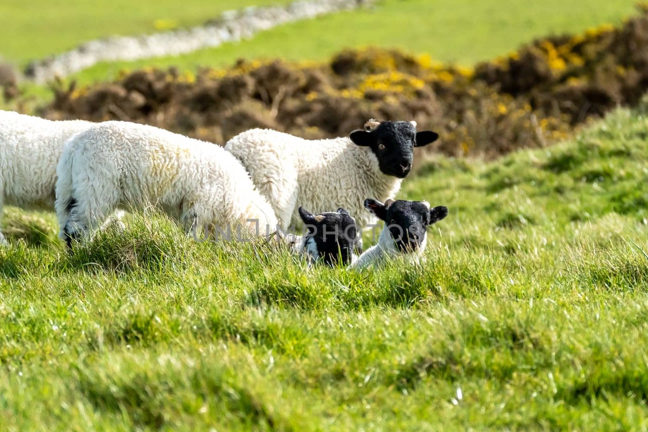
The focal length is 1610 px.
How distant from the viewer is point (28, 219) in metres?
16.8

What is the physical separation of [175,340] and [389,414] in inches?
60.4

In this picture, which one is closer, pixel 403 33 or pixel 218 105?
pixel 218 105

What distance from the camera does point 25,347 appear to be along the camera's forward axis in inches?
324

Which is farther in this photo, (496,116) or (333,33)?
(333,33)

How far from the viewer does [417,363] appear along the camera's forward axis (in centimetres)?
772

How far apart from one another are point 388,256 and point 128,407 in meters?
5.00

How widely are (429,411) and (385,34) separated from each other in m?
67.0

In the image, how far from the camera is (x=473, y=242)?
15210 millimetres

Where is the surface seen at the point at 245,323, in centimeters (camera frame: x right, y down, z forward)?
(-41, 56, 844)

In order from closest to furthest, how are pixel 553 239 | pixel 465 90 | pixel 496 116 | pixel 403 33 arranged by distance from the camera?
pixel 553 239 < pixel 496 116 < pixel 465 90 < pixel 403 33

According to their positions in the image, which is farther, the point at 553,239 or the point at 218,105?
the point at 218,105

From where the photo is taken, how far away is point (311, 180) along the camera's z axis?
657 inches

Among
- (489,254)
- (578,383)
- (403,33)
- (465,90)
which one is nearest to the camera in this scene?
(578,383)

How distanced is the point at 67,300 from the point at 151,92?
30.1 meters

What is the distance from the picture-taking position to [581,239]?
14150 mm

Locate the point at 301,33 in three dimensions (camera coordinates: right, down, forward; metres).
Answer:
(-1.06, -8.65, 76.58)

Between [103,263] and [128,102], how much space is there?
26853mm

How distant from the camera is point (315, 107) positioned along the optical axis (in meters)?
35.2

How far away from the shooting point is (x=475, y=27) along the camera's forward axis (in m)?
72.2

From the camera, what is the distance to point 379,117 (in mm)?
33566

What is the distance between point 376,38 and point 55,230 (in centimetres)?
5656

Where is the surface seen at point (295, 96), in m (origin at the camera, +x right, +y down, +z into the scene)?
(-0.68, -2.90, 39.09)
